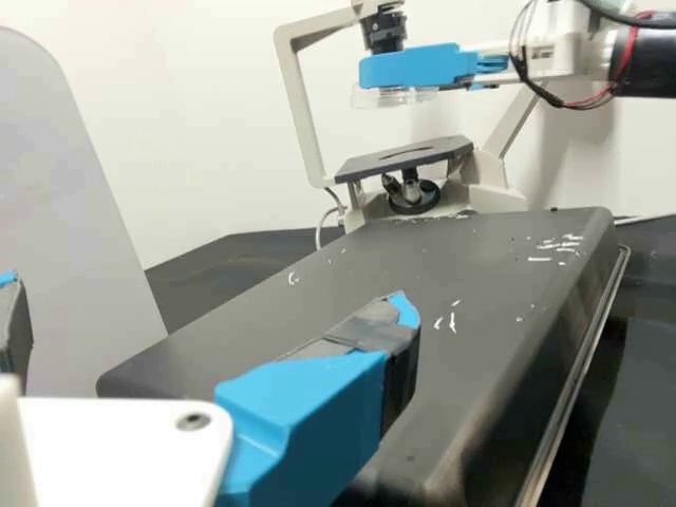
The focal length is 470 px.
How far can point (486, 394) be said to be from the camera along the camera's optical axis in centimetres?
20.5

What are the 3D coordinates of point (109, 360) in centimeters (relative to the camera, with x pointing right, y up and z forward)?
(-17.2, -8.0, 36.3)

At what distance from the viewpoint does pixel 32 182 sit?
0.327m

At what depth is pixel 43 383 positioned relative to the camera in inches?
12.66

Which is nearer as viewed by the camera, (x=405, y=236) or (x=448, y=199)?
(x=405, y=236)

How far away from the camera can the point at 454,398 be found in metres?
0.206

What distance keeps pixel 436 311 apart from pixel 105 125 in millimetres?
974

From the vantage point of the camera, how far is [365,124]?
86.5 cm

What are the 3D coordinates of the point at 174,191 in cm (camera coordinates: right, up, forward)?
(-38.9, 15.4, 114.9)

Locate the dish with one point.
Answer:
(393,95)

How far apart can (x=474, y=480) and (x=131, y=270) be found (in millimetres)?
311

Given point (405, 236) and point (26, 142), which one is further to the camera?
point (405, 236)

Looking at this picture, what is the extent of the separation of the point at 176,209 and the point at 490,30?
0.791 meters

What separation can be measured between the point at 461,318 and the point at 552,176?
1.664 ft

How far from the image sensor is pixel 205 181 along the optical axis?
1187mm

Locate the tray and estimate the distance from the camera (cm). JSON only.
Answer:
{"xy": [444, 307], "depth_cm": 29.2}

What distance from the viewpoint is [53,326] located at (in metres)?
0.331

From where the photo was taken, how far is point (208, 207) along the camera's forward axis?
121.7 cm

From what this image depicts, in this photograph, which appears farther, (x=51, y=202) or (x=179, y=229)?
(x=179, y=229)
